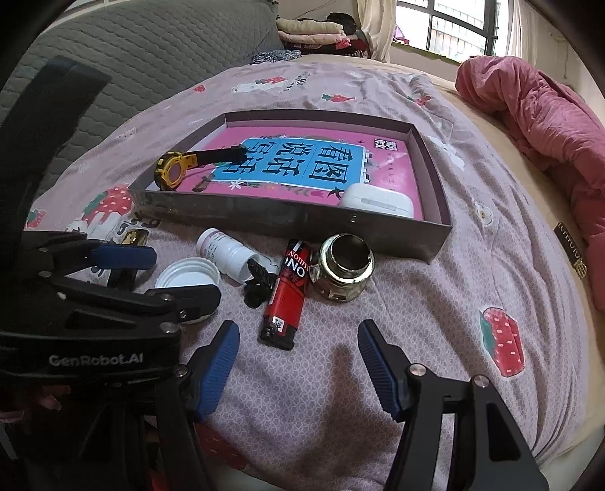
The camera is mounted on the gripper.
### The brass pot seen at (344, 266) needs to end up where the red lighter seen at (289, 293) is; how far left/right, up/down and forward/back should it go by the camera's axes?
3.3 centimetres left; 1.7 centimetres down; 1.1 centimetres forward

### Would the red lighter turn out narrow enough for fingers spreading to 1 centimetre?
no

